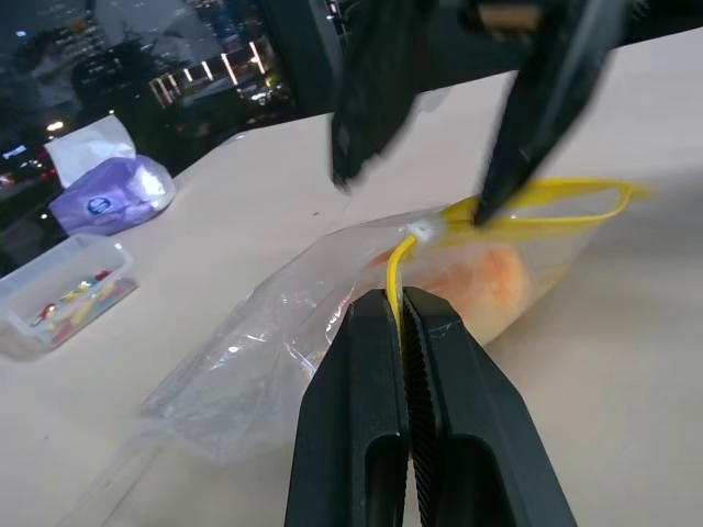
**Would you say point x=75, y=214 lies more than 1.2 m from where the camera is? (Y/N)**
N

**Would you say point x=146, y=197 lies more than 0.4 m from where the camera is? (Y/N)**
Y

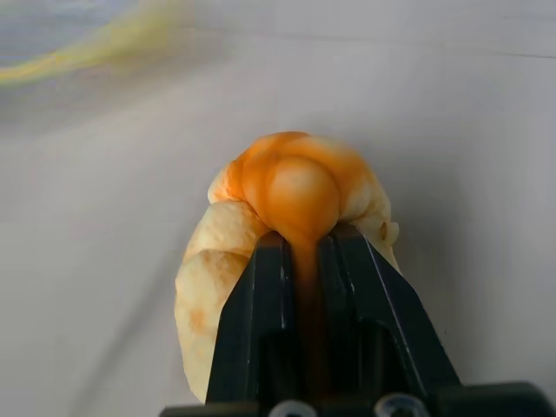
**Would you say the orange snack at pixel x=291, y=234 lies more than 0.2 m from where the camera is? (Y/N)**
N

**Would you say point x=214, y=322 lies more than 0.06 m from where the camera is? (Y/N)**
Y

